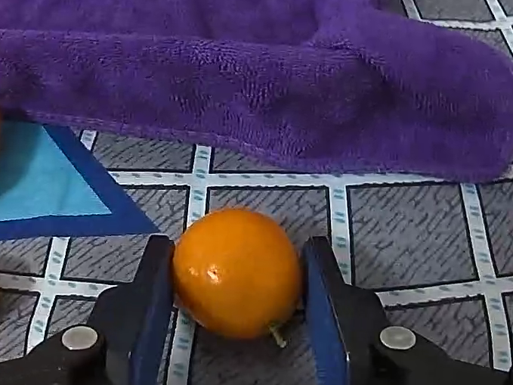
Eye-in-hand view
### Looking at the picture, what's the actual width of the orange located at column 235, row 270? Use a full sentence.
The true width of the orange located at column 235, row 270 is 2.9 cm.

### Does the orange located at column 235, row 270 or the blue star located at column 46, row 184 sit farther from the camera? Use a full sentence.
Measured from the camera, the farther of the orange located at column 235, row 270 and the blue star located at column 46, row 184 is the blue star.

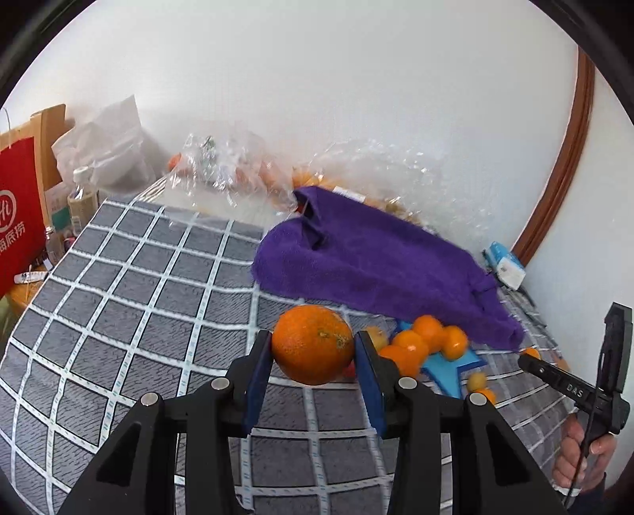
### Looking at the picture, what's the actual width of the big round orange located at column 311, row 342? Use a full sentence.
The true width of the big round orange located at column 311, row 342 is 3.8 cm.

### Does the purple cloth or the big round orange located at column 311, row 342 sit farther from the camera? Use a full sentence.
Measured from the camera, the farther of the purple cloth and the big round orange located at column 311, row 342 is the purple cloth.

